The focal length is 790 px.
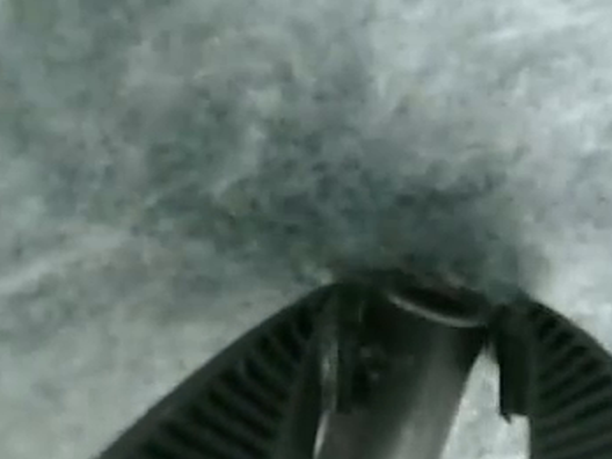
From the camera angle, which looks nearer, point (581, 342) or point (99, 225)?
point (581, 342)

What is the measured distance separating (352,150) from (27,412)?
7.4 centimetres

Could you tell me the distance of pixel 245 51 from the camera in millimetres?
115

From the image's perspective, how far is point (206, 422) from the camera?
9.4cm

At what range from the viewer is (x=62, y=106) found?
0.409ft

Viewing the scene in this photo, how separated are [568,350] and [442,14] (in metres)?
0.048

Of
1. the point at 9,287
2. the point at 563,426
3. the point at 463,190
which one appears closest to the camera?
the point at 563,426

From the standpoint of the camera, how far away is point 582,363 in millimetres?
99

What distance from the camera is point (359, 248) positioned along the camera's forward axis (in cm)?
12.1

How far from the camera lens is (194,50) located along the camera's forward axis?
0.116 meters

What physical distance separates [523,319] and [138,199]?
0.200 ft

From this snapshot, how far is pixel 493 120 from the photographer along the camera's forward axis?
0.109 metres

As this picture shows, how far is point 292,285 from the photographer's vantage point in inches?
4.98

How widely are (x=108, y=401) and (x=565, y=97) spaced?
8.9 centimetres

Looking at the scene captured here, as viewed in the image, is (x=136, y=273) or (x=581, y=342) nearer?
(x=581, y=342)

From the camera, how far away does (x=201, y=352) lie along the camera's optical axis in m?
0.133

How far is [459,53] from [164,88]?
4.4 centimetres

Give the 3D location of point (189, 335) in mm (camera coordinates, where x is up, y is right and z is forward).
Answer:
(-17, -18, 133)

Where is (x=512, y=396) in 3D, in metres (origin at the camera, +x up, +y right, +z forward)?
(-0.022, 0.028, 0.106)

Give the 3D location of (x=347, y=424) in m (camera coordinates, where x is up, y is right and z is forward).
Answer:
(-0.028, 0.006, 0.116)

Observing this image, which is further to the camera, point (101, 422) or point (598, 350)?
point (101, 422)

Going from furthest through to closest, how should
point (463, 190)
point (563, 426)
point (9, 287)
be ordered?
point (9, 287) > point (463, 190) > point (563, 426)

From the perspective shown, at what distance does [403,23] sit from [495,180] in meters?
0.026
